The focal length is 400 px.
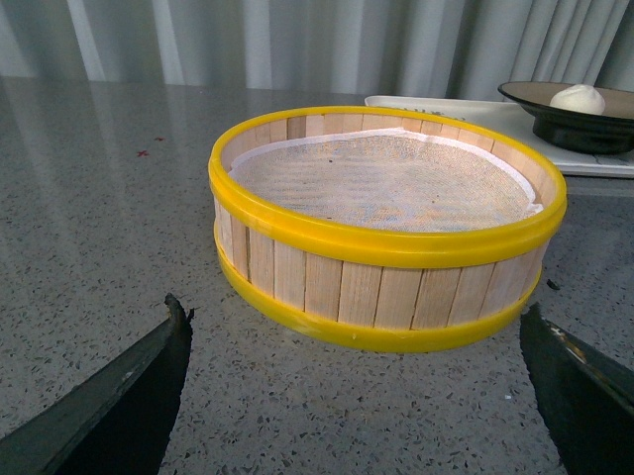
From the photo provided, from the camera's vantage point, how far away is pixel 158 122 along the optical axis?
20.01 inches

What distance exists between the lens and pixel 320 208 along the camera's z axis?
265 mm

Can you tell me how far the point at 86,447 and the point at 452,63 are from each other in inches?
30.52

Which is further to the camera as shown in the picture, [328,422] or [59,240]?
[59,240]

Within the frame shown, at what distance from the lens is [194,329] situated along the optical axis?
0.205 m

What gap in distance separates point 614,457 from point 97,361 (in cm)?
19.3

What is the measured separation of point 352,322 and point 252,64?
62.4 cm

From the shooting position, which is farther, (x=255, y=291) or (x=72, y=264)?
(x=72, y=264)

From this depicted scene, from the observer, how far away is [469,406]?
0.173 meters

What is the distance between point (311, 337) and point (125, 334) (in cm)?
9.4

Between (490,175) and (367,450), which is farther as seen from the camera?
(490,175)

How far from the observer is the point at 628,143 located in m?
0.442

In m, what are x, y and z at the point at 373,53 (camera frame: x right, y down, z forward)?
(0.099, -0.329, 0.682)

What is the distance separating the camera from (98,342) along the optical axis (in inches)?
7.61

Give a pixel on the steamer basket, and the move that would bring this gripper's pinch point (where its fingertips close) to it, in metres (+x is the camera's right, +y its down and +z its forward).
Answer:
[385, 233], offset (0.020, -0.026, 0.067)

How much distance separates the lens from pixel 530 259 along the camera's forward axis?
195 mm

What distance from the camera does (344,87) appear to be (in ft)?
2.338

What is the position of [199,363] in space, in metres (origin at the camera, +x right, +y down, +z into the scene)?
(-0.055, 0.057, 0.186)
